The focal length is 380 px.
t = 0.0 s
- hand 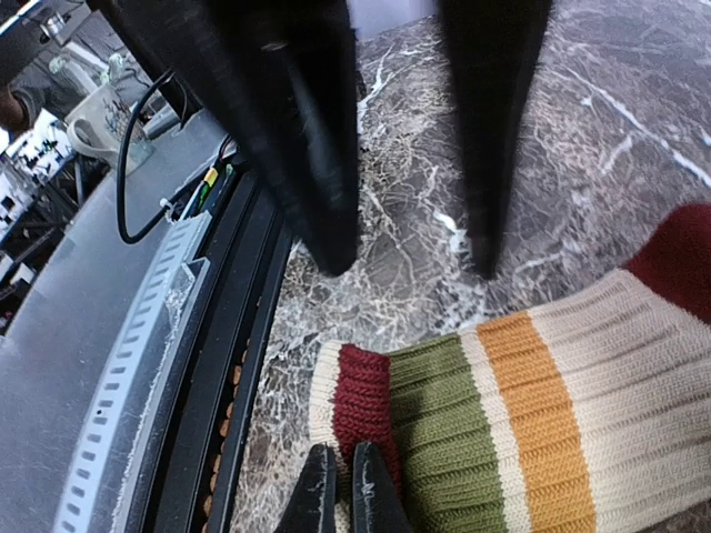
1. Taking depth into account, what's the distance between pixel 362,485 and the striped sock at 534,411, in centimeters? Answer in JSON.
{"result_cm": 5.2}
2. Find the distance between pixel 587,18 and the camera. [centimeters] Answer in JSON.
{"result_cm": 23.1}
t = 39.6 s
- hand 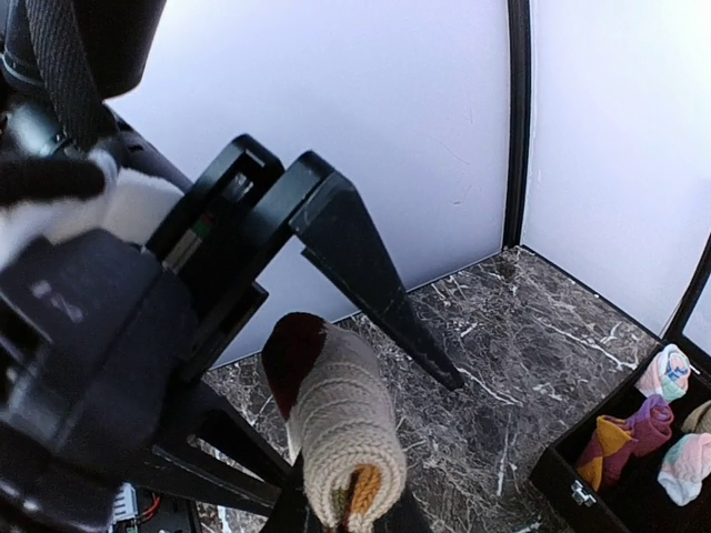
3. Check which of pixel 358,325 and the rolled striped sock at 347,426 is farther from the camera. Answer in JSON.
{"result": "pixel 358,325"}
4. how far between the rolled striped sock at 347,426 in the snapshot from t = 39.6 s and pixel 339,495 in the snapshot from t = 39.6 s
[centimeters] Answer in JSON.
{"result_cm": 1.4}
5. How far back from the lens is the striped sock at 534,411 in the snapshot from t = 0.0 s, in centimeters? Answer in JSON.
{"result_cm": 9.1}
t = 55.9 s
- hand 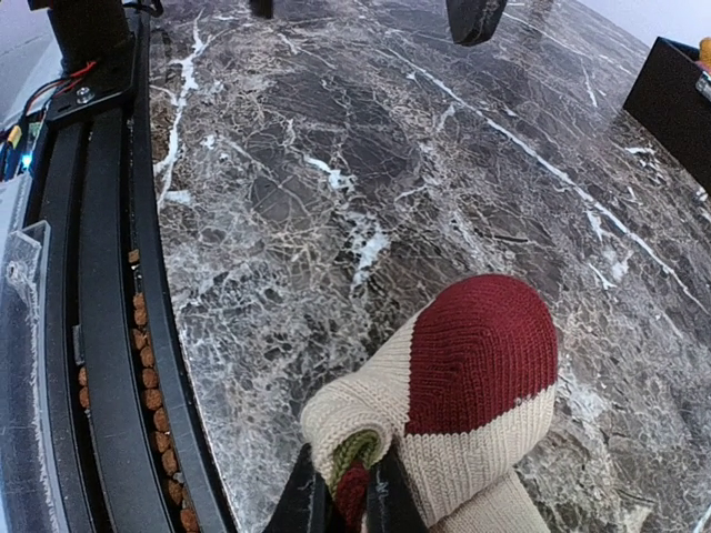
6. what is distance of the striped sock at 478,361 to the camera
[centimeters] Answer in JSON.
{"result_cm": 8.8}
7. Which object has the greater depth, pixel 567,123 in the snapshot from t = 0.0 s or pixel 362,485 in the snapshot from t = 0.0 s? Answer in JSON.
{"result": "pixel 567,123 in the snapshot from t = 0.0 s"}
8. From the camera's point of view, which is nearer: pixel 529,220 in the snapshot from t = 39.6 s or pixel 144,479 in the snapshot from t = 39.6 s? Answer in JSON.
{"result": "pixel 144,479 in the snapshot from t = 39.6 s"}
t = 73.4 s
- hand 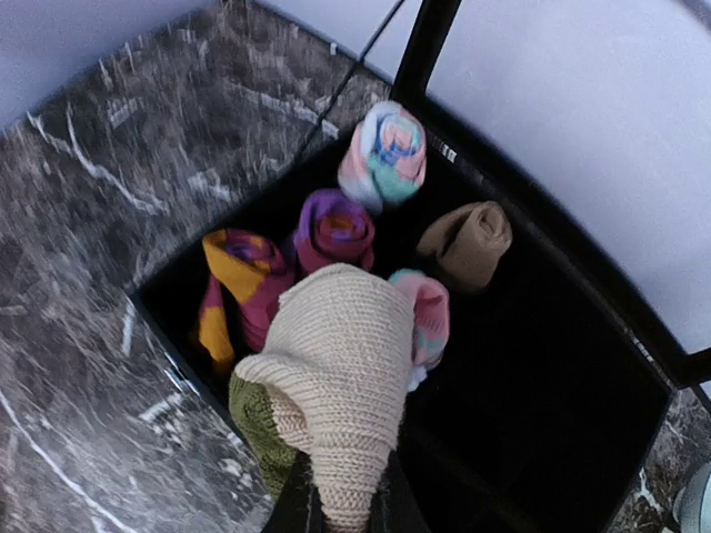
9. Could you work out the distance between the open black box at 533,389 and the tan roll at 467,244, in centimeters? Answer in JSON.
{"result_cm": 12.0}
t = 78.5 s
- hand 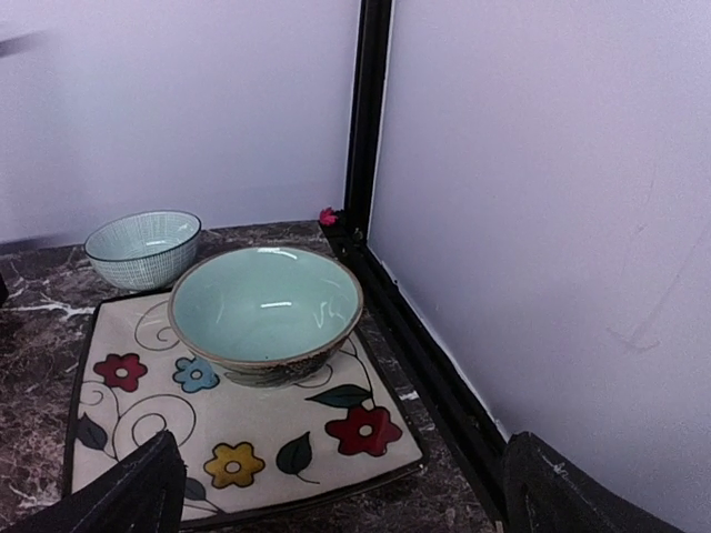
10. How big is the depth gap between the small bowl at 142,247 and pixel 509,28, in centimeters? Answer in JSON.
{"result_cm": 11.3}
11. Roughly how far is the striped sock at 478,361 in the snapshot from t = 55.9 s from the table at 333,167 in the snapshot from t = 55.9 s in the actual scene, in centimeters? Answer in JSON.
{"result_cm": 12.2}
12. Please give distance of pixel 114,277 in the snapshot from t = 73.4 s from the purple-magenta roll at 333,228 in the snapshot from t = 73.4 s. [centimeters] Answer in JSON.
{"result_cm": 21.6}
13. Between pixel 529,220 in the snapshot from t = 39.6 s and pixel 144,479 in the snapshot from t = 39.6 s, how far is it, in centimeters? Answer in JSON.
{"result_cm": 79.7}
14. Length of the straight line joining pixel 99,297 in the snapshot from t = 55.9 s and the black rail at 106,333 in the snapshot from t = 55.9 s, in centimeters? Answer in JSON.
{"result_cm": 1.8}
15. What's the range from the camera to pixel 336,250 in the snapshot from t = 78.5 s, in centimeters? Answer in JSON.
{"result_cm": 47.6}
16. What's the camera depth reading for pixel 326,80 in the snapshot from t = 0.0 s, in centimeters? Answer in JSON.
{"result_cm": 9.1}
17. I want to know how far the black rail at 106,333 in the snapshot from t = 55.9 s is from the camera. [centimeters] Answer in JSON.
{"result_cm": 12.6}
